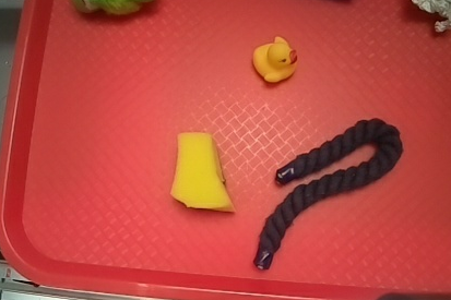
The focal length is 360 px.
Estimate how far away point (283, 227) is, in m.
0.275
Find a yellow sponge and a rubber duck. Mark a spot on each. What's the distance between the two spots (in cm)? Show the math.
Yellow sponge: pixel (198, 188), depth ≈ 25.9 cm
Rubber duck: pixel (273, 58), depth ≈ 27.5 cm
Gap across the image ≈ 11.6 cm
Depth gap = 27.5 − 25.9 = 1.6 cm
Distance = √(gap across the image² + depth gap²) = √(11.6² + 1.6²) = 11.7 cm
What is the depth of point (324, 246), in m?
0.279
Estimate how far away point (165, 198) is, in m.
0.288
